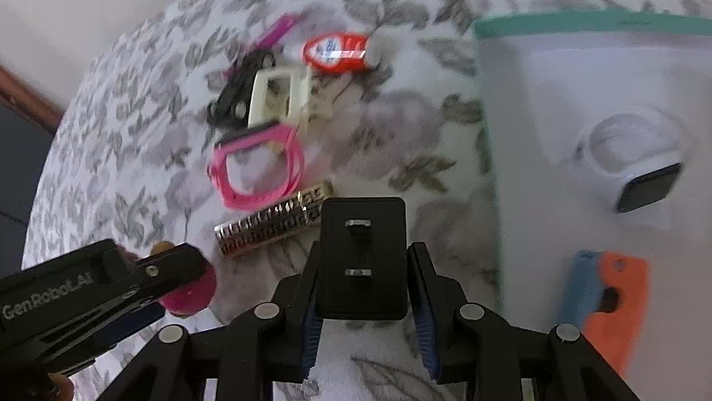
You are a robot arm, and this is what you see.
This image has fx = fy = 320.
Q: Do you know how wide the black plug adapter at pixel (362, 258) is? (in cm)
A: 2.6 centimeters
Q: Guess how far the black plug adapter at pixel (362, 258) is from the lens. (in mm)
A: 90 millimeters
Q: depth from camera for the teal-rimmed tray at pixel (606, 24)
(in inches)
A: 5.6 inches
